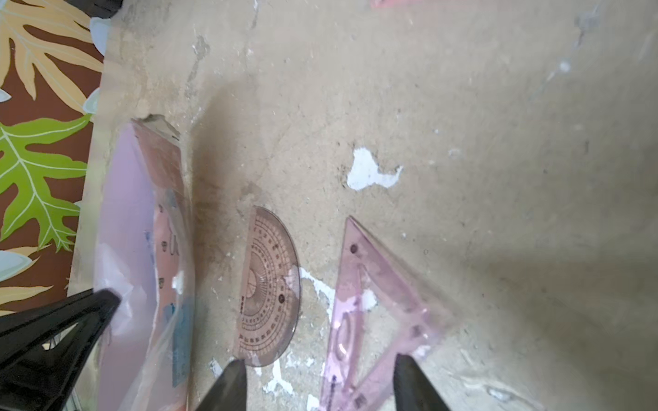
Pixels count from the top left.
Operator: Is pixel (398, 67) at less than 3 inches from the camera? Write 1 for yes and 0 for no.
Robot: 0
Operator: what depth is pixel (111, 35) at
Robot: 19.2 inches
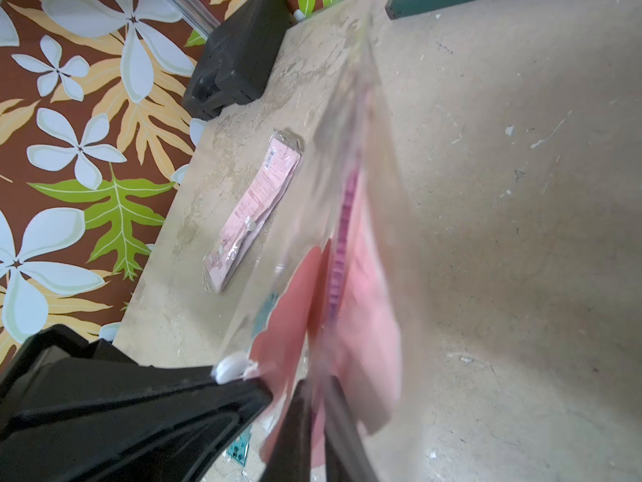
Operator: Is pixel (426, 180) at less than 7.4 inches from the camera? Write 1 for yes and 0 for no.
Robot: 0
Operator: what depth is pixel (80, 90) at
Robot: 20.1 inches
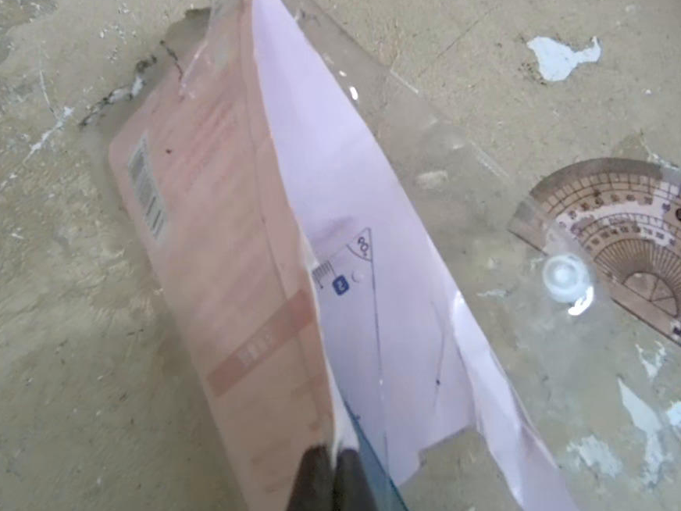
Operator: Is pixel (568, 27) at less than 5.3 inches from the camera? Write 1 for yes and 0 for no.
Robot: 0
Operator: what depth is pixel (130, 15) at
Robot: 7.9 inches
